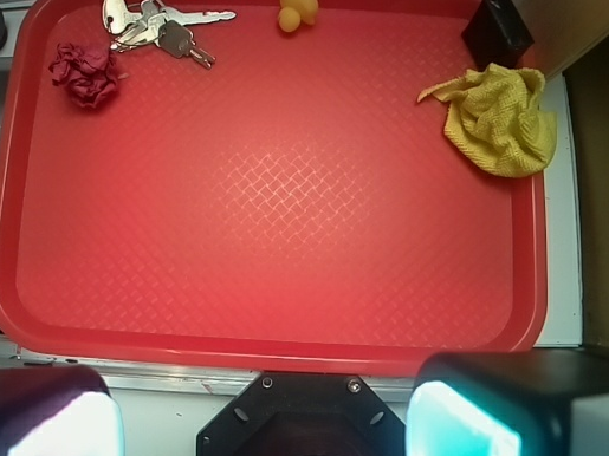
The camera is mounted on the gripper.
1. What width must the gripper clear to close on the dark red fabric ball, in millimetres?
57
2. Using depth, how far is the dark red fabric ball near (x=86, y=76) from the black block near (x=497, y=27), in millimetres?
312
3. For the yellow cloth and the small yellow rubber duck, which is farther from the camera?
small yellow rubber duck
4. Compute the depth of the red tray in camera coordinates. Answer in millimetres.
296
5. How far does the black block lie from the point of view of this shot, in millimetres?
269
